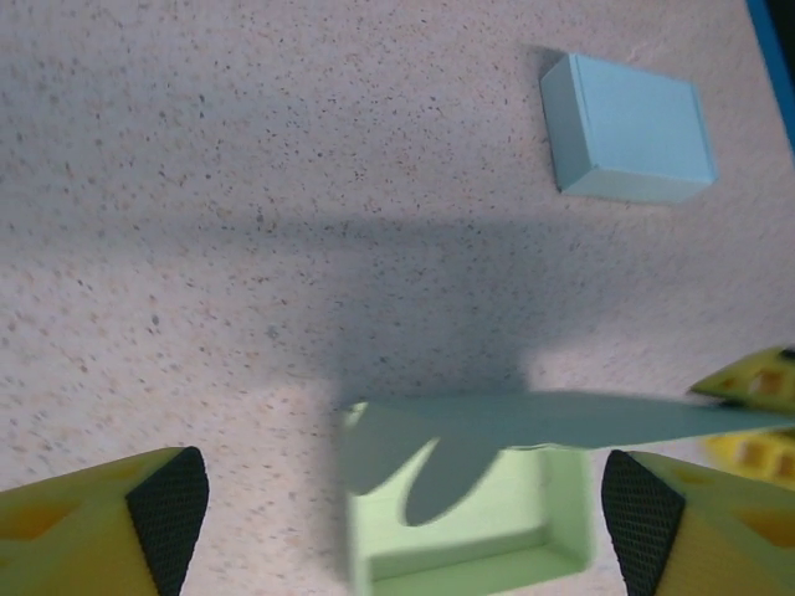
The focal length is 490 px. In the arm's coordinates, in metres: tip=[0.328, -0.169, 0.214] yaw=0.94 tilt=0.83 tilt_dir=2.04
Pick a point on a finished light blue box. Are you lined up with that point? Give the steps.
Finished light blue box: pixel (625, 124)
Going straight down, the gripper lands at: (246, 438)
Error right in the picture ≈ 0.276 m
Error up in the picture ≈ 0.248 m
Picture right, in the arm's axes = (cos(yaw), sin(yaw)) = (cos(0.94), sin(0.94)) = (0.590, 0.808)
Picture up, in the arm's axes = (-sin(yaw), cos(yaw)) = (-0.808, 0.590)
Move = error right × picture right + error up × picture up = 0.276 × (0.590, 0.808) + 0.248 × (-0.808, 0.590) = (-0.038, 0.369) m
Goal = tip + move = (0.328, -0.169) + (-0.038, 0.369) = (0.290, 0.200) m
Length of the move = √((-0.038)² + 0.369²) = 0.371 m
Lined up (within 0.02 m)? 0.371 ≥ 0.02, so no
